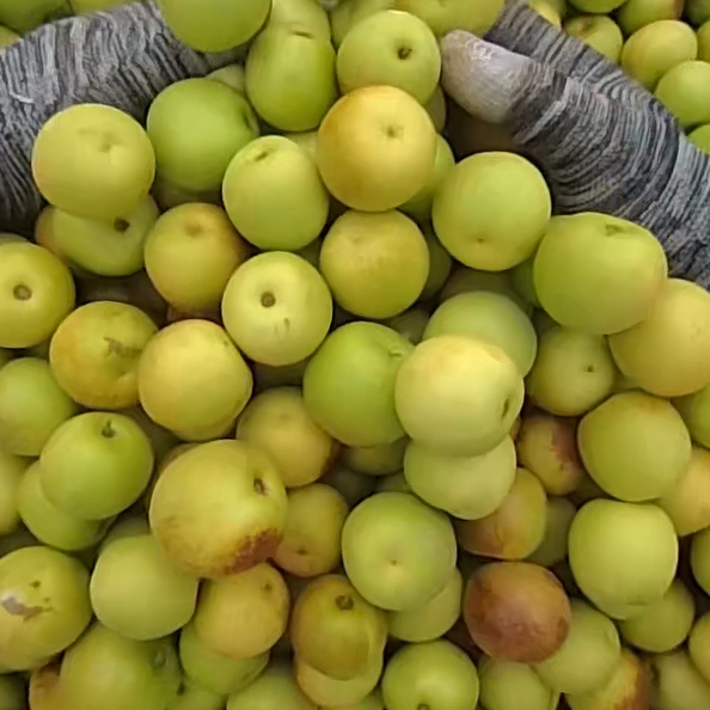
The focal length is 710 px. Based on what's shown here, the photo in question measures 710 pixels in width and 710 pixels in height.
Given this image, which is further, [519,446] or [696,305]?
[519,446]

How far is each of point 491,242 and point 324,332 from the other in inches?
2.19

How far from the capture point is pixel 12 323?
215 mm

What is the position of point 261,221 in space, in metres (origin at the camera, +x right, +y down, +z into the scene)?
(-0.027, -0.039, 0.205)

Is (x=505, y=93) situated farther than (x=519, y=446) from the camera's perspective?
No

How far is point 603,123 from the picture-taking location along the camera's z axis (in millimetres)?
214

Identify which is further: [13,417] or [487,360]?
[13,417]

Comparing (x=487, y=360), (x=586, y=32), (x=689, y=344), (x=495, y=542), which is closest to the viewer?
(x=487, y=360)

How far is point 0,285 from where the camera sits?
0.21 m

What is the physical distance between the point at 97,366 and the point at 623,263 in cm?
15.0

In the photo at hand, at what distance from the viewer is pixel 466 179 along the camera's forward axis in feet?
0.66

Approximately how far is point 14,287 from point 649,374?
0.19 metres

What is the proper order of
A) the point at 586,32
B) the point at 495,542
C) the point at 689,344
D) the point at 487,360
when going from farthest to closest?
the point at 586,32 → the point at 495,542 → the point at 689,344 → the point at 487,360

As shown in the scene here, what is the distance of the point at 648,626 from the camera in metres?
0.26

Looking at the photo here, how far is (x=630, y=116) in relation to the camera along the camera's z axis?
0.717 ft

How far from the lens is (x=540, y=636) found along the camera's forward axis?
22.2 centimetres

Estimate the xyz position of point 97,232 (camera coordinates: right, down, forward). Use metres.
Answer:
(-0.081, -0.038, 0.220)

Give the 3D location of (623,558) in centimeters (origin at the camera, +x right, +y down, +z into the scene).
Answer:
(8.4, 6.4, 22.0)

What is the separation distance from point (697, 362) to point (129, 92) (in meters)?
0.19

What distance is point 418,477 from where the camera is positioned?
214mm

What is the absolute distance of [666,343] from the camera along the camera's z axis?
207mm

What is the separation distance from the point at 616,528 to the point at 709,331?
2.67 inches

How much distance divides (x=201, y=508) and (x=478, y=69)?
0.15 m
